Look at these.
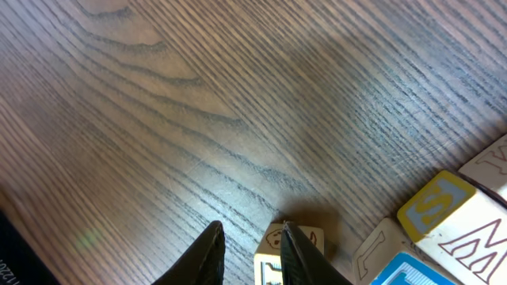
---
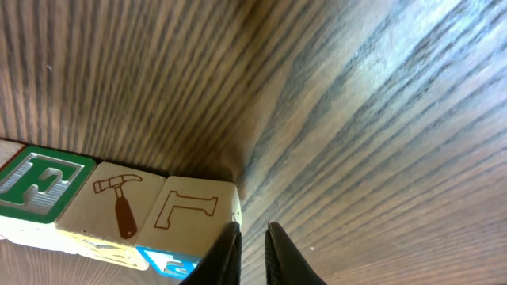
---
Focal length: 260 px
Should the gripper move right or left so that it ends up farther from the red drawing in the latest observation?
right
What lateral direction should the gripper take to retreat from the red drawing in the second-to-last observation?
left
